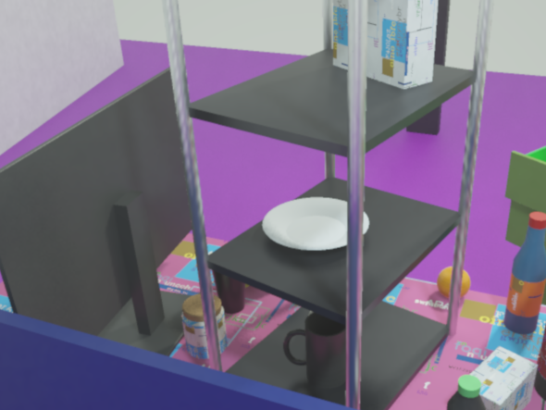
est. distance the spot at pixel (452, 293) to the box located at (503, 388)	22.3 cm
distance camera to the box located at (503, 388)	93.0 cm
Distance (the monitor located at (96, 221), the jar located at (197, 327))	24.4 cm
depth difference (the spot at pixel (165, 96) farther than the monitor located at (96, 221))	16.6 cm
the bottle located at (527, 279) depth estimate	109.6 cm
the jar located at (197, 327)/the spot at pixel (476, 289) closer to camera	the jar located at (197, 327)
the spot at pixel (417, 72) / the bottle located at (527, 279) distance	44.9 cm
